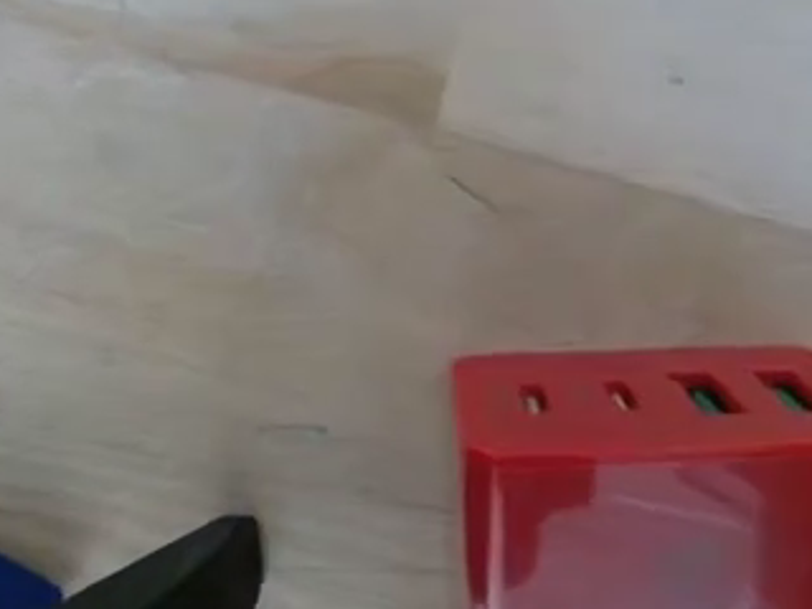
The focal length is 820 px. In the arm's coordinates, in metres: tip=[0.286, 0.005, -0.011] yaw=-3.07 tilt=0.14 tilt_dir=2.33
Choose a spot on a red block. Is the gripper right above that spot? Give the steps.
Red block: at (686, 470)
Going straight down, the gripper lands at: (534, 541)
Gap right in the picture ≈ 0.007 m
Gap up in the picture ≈ 0.029 m
Picture right, in the arm's axes = (cos(yaw), sin(yaw)) = (cos(-3.07), sin(-3.07)) = (-0.997, -0.072)
Picture up, in the arm's axes = (-sin(yaw), cos(yaw)) = (0.072, -0.997)
Move = gap right × picture right + gap up × picture up = 0.007 × (-0.997, -0.072) + 0.029 × (0.072, -0.997) = (-0.005, -0.029) m
Target = tip + move = (0.286, 0.005) + (-0.005, -0.029) = (0.281, -0.024) m
Length of the move = √((-0.005)² + (-0.029)²) = 0.029 m
Lined up (within 0.02 m)? 0.029 ≥ 0.02, so no
